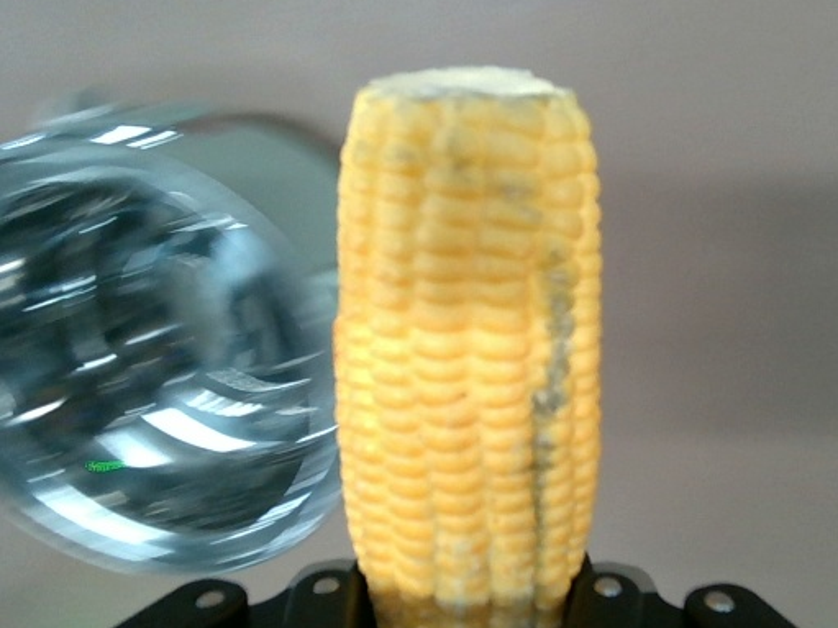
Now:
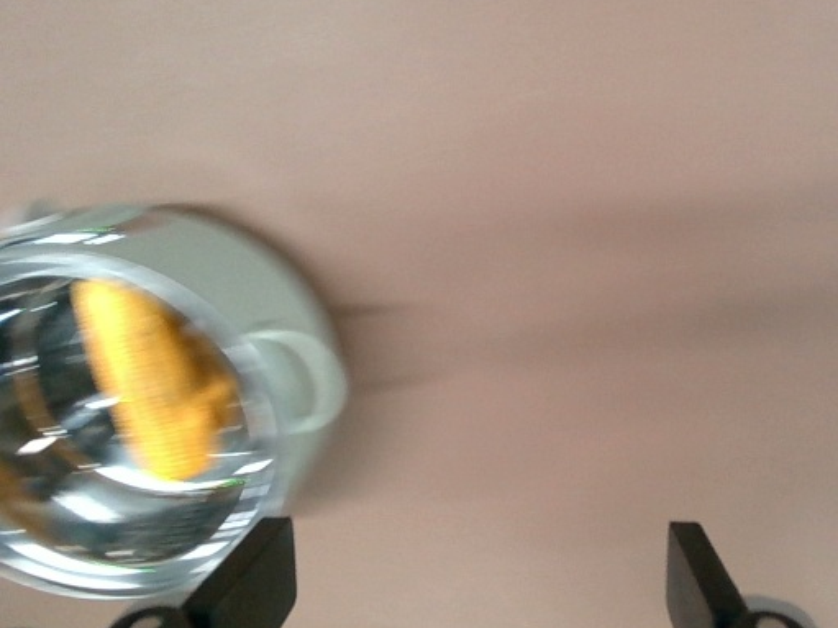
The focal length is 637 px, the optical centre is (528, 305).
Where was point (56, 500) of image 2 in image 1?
[103, 442]
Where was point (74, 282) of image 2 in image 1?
[138, 197]
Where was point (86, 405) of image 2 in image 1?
[143, 338]
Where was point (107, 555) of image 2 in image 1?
[146, 512]
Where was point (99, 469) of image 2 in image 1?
[148, 415]
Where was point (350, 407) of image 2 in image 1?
hidden
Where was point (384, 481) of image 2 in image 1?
hidden
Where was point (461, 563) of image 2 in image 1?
hidden
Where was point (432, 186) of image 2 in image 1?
hidden
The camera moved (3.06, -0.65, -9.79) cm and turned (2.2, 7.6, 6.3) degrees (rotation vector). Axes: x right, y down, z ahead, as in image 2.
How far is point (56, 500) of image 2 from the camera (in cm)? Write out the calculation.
Same point in image 1: (103, 442)
Lens distortion: small
Without the rotation = (103, 442) rotated by (-2.2, -7.6, -6.3) degrees = (-15, 540)
Disparity in x = -15 - 56 = -71 px
Pixels from centre = -15 - 528 = -543 px
Depth = (focal length * move right - pixels from centre * move ahead) / disparity = (637 * 3.06 - (-543) * (-9.79)) / (-71) = (1949.22 - 5315.97) / (-71) = -3366.75 / (-71) = 47.4 cm
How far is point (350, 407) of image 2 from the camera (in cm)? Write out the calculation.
Same point in image 1: hidden, so can't triangulate
Estimated depth ≈ 52.4 cm
